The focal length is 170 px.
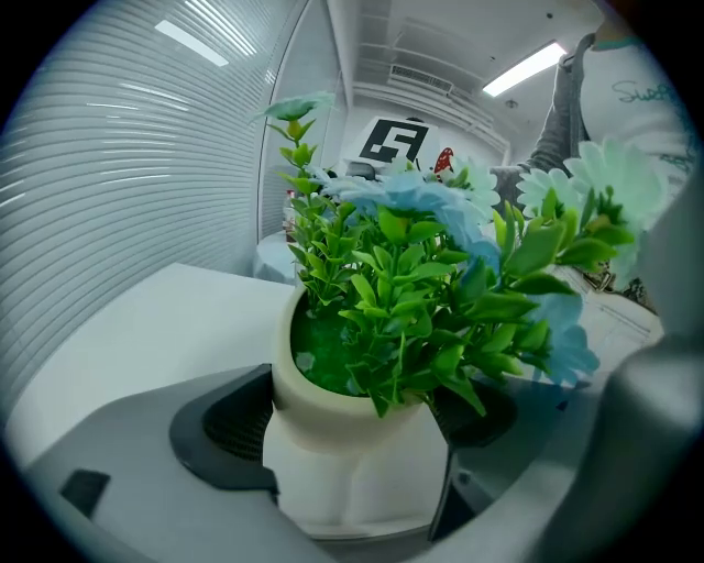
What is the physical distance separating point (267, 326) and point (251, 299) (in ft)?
0.240

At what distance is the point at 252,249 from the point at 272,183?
378 mm

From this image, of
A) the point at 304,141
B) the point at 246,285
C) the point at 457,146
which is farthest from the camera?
the point at 457,146

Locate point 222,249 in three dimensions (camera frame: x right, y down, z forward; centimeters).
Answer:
(-51.5, -13.7, 55.6)

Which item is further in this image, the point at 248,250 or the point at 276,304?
the point at 248,250

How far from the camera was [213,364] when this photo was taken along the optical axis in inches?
5.64

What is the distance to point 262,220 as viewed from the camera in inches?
30.71

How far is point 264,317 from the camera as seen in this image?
0.231m

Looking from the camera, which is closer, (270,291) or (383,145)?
(383,145)

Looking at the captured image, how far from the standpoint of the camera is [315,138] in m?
1.154

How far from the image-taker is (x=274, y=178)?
0.780m

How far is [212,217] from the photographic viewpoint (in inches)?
18.25

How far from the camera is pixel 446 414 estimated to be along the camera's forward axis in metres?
0.063

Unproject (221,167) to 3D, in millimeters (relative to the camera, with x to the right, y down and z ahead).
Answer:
(-460, -408, 423)

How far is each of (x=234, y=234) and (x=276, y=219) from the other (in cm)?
37.5

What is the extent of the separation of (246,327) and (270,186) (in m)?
0.856

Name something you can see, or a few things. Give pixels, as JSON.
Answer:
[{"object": "pot", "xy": [343, 422]}]

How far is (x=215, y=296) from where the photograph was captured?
0.239m
